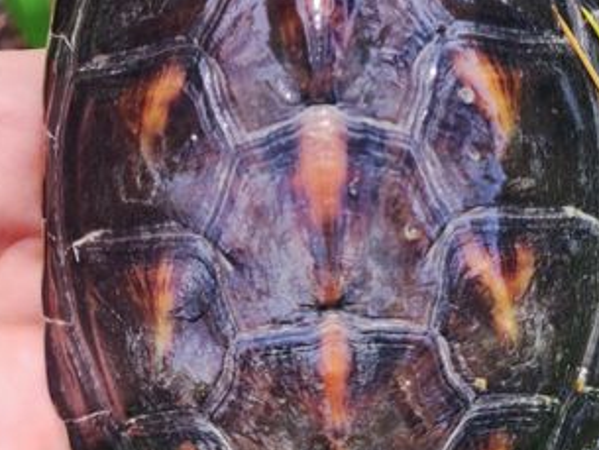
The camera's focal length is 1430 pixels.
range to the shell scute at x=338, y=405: 23.2 cm
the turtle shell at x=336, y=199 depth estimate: 23.0 cm
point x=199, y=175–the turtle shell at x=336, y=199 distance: 2.5 cm
